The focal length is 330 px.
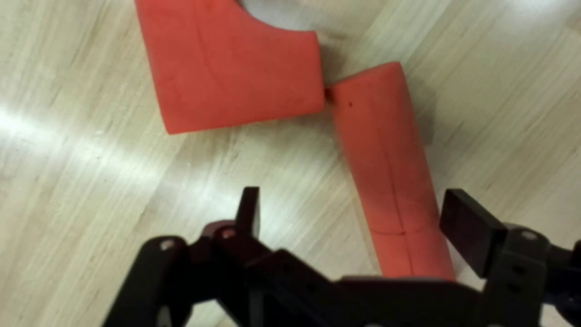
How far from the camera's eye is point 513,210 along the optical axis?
199 millimetres

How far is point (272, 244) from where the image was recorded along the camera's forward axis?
210mm

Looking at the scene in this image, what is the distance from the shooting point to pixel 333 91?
15.7cm

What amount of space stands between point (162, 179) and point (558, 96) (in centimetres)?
22.7

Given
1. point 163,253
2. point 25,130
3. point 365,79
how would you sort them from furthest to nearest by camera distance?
point 25,130 > point 365,79 > point 163,253

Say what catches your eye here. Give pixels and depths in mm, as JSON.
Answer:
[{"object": "slim red-orange block", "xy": [392, 177], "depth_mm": 157}, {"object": "big notched red block", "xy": [245, 77], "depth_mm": 149}]

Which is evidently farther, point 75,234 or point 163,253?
point 75,234

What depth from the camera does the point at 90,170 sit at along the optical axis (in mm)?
201

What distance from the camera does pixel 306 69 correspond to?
0.148m

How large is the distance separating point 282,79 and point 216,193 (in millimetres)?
87

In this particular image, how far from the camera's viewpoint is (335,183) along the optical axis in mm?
198

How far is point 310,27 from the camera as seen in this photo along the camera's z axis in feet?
0.572

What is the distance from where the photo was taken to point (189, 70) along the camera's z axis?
148mm

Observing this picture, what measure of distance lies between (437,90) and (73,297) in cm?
26.6

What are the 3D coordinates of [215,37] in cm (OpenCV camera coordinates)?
(-3.3, -5.5, 14.5)

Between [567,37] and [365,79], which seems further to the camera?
[567,37]

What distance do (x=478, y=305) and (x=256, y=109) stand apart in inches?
4.45

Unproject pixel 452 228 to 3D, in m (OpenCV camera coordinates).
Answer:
(0.073, 0.029, 0.151)
